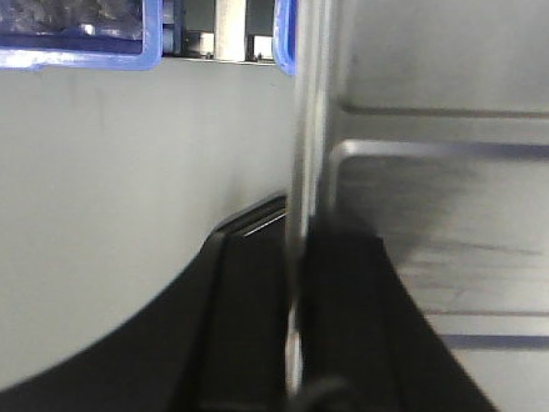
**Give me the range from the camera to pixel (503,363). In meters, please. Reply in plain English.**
Relative to the camera, pixel (503,363) sits at a depth of 0.144 meters.

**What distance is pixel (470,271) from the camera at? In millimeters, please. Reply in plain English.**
The estimated depth of pixel (470,271) from the camera is 135 millimeters.

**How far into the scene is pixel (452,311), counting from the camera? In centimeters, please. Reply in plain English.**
Looking through the camera, pixel (452,311) is about 13.9 centimeters away.

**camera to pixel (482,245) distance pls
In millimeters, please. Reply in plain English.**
The distance from the camera to pixel (482,245) is 132 millimeters.

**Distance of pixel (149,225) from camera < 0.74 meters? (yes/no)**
no

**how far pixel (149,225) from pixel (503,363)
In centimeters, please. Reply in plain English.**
The Euclidean distance from pixel (149,225) to pixel (503,363) measures 91.8 centimeters.

